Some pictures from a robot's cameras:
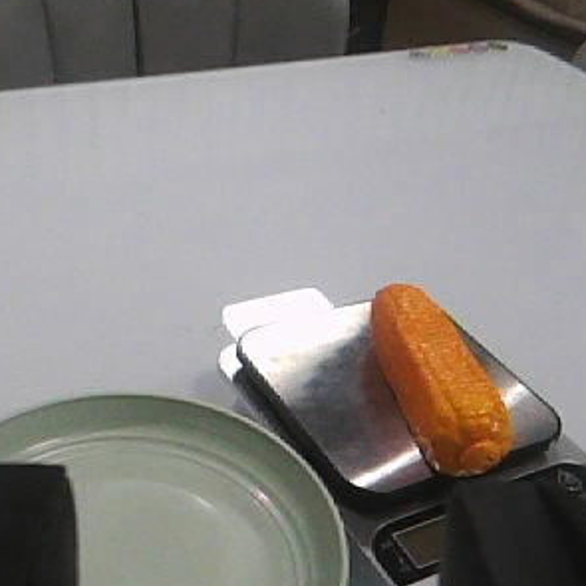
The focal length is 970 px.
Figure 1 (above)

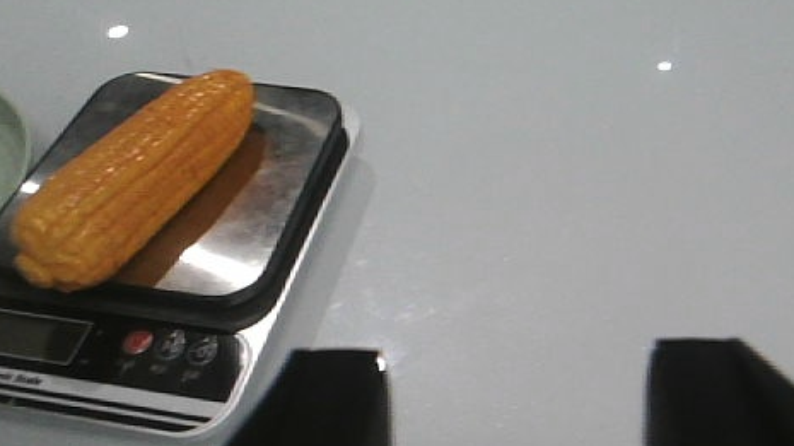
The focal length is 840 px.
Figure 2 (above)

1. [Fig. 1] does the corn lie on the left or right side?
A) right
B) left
A) right
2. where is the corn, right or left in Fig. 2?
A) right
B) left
B) left
